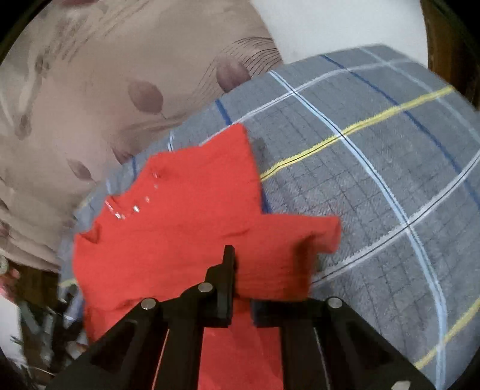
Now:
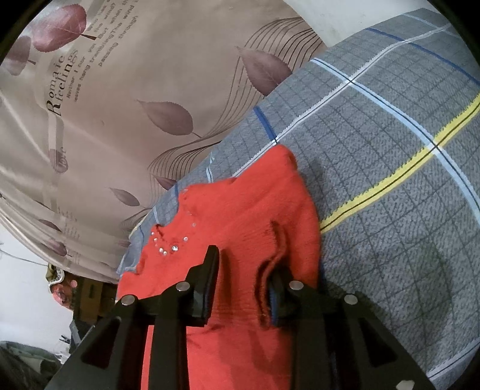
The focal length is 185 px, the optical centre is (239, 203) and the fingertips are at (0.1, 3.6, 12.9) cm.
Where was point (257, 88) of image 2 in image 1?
[220, 86]
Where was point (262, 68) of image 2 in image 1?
[229, 70]
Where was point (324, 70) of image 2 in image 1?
[276, 81]
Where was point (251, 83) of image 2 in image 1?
[217, 81]
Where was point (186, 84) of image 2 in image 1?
[167, 71]
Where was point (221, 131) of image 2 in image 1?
[182, 116]
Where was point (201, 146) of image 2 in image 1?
[163, 126]
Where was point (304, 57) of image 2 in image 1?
[263, 68]
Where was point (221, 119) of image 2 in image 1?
[185, 106]
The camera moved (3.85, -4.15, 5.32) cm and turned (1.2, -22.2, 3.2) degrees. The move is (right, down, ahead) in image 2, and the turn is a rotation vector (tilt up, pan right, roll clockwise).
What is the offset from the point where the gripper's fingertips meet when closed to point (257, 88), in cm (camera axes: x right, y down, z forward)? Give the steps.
In image 1: (220, 86)
Lens distortion: too large to triangulate
Depth by eye ≈ 22.1 cm
Right of the camera ≈ 2.5 cm
Down from the camera ≈ -16.0 cm
Offset = (right, down, depth) - fingertips = (2.5, -16.0, 22.1) - (0.1, 3.6, 12.9) = (2.4, -19.6, 9.2) cm
Between the fingers? no
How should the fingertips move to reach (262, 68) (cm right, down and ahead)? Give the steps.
In image 1: (229, 70)
Lens distortion: too large to triangulate
Depth by eye ≈ 19.7 cm
Right of the camera ≈ 3.1 cm
Down from the camera ≈ -18.1 cm
Offset = (right, down, depth) - fingertips = (3.1, -18.1, 19.7) - (0.1, 3.6, 12.9) = (3.0, -21.7, 6.8) cm
Between the fingers? no
